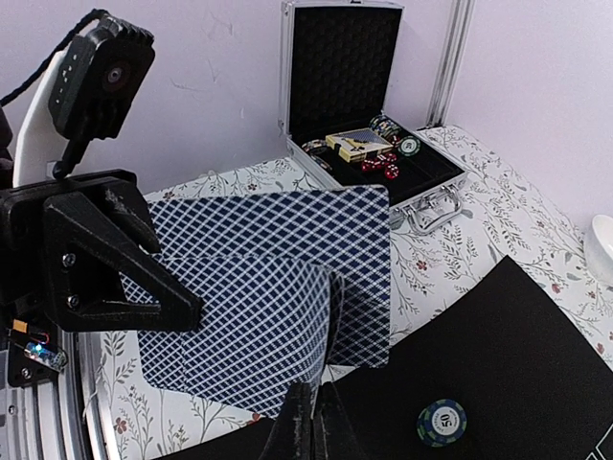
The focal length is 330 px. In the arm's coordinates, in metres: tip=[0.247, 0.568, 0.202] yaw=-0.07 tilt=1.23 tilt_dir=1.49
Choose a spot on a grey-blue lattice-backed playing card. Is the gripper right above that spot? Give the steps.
Grey-blue lattice-backed playing card: pixel (261, 337)
Where the gripper would land: (305, 453)
Gap right in the picture: about -0.017 m
Gap up in the picture: about 0.021 m
Picture right, in the arm's axes = (cos(yaw), sin(yaw)) = (cos(-0.07), sin(-0.07)) = (0.998, -0.070)
Picture up, in the arm's axes = (-sin(yaw), cos(yaw)) = (0.070, 0.998)
Move = gap right * picture right + gap up * picture up = -0.017 * (0.998, -0.070) + 0.021 * (0.070, 0.998) = (-0.015, 0.022) m
New position = tip + move = (0.247, 0.568) + (-0.015, 0.022) = (0.232, 0.590) m
Distance to move = sqrt((-0.015)^2 + 0.022^2) = 0.027 m
Lined up (within 0.02 m)? 0.027 >= 0.02, so no
